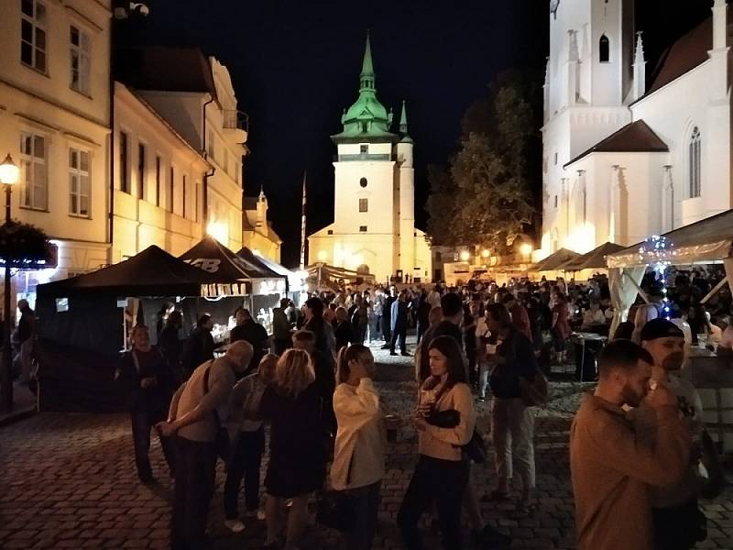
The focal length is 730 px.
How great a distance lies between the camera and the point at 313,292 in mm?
28953

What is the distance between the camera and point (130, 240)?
69.7 feet

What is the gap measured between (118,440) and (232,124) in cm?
3037

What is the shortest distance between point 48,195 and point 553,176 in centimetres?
3957

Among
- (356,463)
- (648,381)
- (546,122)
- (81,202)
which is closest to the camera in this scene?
(648,381)

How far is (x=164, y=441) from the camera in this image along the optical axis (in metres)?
7.52

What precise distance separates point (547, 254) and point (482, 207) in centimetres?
553

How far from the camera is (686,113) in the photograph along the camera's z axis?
38.7m

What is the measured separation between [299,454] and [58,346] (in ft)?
27.6

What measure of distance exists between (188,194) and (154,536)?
2413 centimetres

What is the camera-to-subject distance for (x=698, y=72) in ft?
121

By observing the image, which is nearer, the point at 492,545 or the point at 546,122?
the point at 492,545

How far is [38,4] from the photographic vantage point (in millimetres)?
16375

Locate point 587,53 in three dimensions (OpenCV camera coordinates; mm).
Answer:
(14219, -14219, 47094)

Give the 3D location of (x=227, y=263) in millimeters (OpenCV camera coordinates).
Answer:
(-2924, -241, 15438)

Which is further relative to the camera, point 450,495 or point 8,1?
point 8,1

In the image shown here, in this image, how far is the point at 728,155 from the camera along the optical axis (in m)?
33.7

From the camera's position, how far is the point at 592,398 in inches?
124

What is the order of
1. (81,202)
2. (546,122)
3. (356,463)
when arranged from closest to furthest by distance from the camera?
(356,463), (81,202), (546,122)

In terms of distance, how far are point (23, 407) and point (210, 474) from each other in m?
7.89

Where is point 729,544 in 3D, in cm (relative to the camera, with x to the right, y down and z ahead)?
(298, 220, 600)

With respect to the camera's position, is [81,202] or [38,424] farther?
[81,202]

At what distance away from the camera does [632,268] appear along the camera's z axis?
47.0 ft
